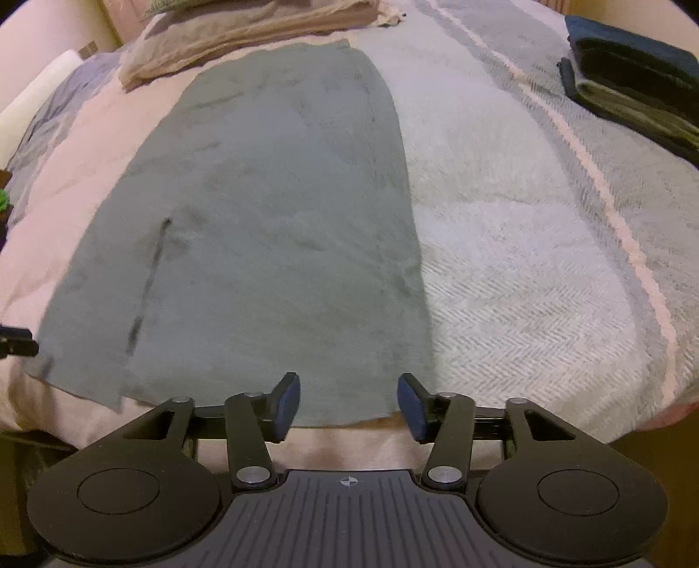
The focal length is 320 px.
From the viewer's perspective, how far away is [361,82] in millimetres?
391

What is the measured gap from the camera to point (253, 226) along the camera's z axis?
292 mm

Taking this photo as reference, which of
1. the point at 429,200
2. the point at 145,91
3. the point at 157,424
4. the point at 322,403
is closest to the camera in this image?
the point at 157,424

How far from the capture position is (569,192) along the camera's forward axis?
0.287 m

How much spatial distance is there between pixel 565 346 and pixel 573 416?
59 millimetres

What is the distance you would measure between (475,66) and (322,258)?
432 mm

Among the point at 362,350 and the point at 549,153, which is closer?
the point at 362,350

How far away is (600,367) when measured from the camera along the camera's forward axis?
0.689 feet

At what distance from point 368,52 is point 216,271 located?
485 mm

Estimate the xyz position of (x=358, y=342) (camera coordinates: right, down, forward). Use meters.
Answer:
(0.012, 0.030, 0.239)

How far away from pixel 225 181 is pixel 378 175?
0.163 meters

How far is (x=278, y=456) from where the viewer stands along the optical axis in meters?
0.224

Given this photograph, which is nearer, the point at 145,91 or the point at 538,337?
the point at 538,337

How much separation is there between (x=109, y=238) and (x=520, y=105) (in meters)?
0.578

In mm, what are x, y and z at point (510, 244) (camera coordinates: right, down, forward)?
(153, -52, 268)

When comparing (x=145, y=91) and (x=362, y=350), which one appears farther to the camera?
(x=145, y=91)

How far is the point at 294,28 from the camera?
1.801 feet

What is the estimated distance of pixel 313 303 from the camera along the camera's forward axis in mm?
254

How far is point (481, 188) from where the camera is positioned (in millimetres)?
297

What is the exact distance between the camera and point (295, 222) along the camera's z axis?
0.949 feet

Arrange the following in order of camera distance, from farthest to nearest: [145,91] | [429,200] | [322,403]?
1. [145,91]
2. [429,200]
3. [322,403]

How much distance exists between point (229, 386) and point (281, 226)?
0.485 ft

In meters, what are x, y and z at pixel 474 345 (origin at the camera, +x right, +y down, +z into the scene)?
(0.100, 0.034, 0.233)
